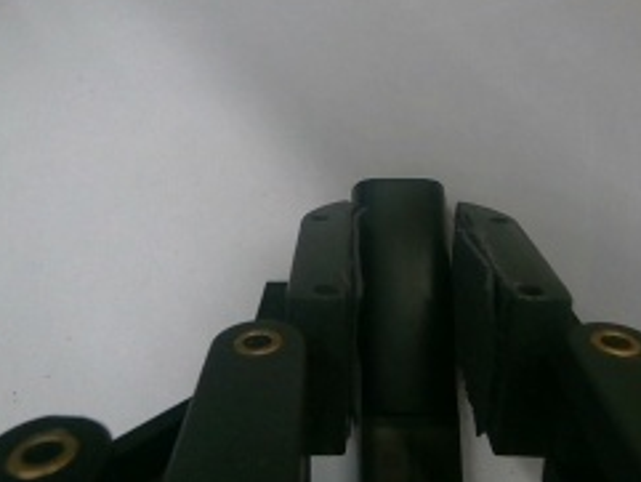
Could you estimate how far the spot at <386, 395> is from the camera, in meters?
0.082 meters.
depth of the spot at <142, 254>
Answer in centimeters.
11.8 centimeters.
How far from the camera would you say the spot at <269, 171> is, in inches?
5.0 inches.
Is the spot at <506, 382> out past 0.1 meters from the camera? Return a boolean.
False
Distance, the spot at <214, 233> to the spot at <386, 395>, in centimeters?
5.4 centimeters.
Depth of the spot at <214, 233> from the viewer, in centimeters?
11.9 centimeters.
